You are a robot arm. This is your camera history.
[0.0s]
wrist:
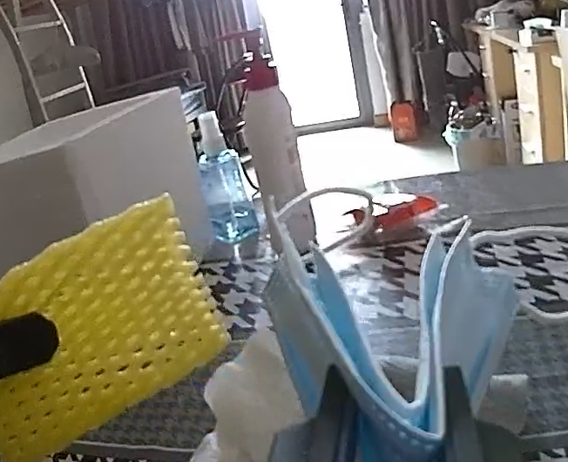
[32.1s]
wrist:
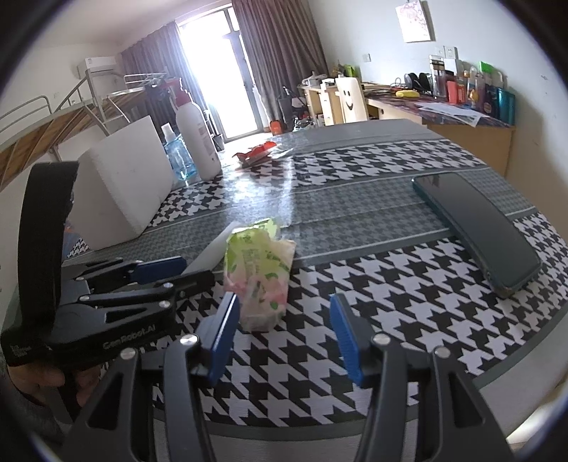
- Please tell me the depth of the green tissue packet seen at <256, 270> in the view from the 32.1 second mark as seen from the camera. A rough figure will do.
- Around 6 inches.
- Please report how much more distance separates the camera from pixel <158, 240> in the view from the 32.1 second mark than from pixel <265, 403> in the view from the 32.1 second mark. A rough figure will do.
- Around 6 inches.
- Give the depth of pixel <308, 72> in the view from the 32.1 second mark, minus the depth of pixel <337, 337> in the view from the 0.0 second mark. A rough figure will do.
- 103 inches.
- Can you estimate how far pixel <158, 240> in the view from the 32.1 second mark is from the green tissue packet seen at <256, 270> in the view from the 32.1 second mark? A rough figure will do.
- Around 8 inches.
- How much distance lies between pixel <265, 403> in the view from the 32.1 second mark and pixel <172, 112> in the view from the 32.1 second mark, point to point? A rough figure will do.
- Around 164 inches.
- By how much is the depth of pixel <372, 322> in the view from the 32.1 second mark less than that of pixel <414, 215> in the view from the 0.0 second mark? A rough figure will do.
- 13 inches.
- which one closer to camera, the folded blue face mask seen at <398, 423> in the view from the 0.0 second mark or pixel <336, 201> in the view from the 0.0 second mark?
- The folded blue face mask seen at <398, 423> in the view from the 0.0 second mark.
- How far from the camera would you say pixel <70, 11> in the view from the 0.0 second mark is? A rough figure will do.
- Around 143 inches.
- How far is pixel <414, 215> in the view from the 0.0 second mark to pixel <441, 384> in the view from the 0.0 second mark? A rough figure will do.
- Around 14 inches.
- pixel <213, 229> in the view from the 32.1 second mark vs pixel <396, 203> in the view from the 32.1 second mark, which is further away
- Pixel <213, 229> in the view from the 32.1 second mark.
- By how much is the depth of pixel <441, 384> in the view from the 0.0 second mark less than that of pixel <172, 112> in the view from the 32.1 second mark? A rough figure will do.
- 111 inches.
